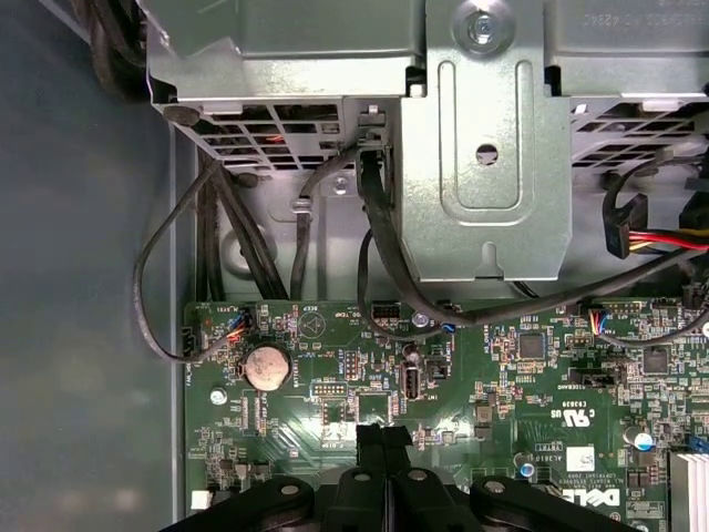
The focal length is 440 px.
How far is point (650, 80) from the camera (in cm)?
12.6
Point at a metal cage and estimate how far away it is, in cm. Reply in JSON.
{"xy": [486, 145], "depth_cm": 12.4}
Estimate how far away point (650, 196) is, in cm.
21.8
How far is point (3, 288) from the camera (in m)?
0.105
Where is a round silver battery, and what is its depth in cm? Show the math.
Location: (266, 366)
Endpoints: (249, 383), (284, 349)
Span in the image = sqrt((284 - 249)**2 + (383 - 349)**2) = 49 px
Physical span ~ 2.2 cm
Depth = focal length * physical span / span in the image = 440 * 2.2 / 49 = 19.8 cm
